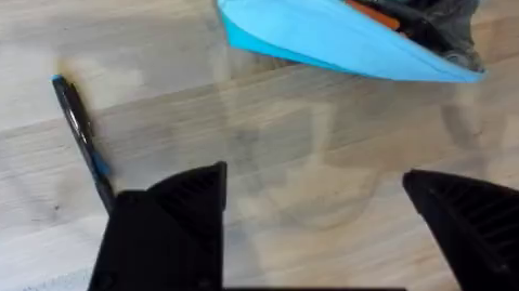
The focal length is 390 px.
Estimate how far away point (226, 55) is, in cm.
36.1
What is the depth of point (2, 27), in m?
0.314
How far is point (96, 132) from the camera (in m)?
0.344
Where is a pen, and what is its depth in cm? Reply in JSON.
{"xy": [65, 90], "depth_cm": 32.4}
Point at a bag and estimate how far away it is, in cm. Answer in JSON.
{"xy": [289, 18], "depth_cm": 30.4}
